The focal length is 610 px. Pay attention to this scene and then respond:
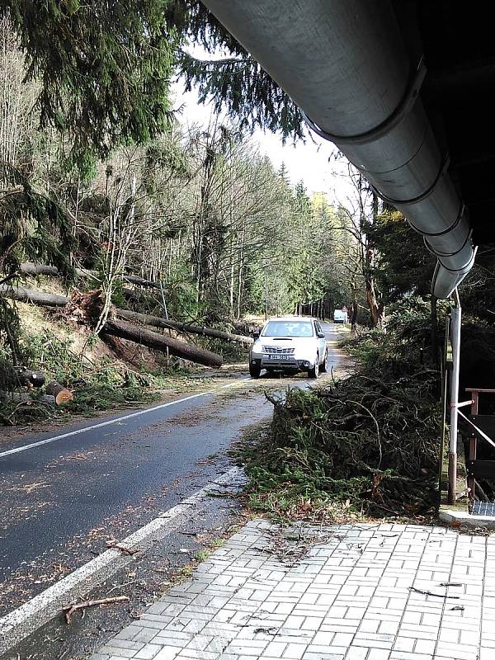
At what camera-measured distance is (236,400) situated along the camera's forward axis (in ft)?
48.8

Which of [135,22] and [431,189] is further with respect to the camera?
[135,22]

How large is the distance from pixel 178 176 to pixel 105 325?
6441 mm

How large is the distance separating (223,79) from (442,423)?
23.0 ft

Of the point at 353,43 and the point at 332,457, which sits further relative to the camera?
the point at 332,457

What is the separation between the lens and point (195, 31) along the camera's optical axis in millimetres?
9484

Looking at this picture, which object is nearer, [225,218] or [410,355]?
[410,355]

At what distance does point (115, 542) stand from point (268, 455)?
261 cm

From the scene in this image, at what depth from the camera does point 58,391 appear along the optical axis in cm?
1348

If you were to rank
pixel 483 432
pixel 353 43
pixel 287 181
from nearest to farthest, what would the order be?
pixel 353 43
pixel 483 432
pixel 287 181

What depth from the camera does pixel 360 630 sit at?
354cm

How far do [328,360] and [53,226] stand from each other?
1820 centimetres

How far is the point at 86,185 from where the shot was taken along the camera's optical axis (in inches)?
766

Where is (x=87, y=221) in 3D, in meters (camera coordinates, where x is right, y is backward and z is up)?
(-5.87, -22.28, 3.99)

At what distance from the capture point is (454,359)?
6.17 meters

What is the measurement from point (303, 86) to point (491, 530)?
4794 mm

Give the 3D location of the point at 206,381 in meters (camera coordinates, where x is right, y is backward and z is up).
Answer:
(-1.31, -19.42, -1.65)

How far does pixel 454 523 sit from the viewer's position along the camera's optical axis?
217 inches

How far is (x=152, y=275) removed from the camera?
25047mm

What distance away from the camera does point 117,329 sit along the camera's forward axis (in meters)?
20.7

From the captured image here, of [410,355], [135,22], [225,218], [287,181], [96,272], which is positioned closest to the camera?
[135,22]

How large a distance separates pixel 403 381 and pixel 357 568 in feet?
14.0

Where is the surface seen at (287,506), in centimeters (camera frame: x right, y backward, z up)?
(40, -600, -175)
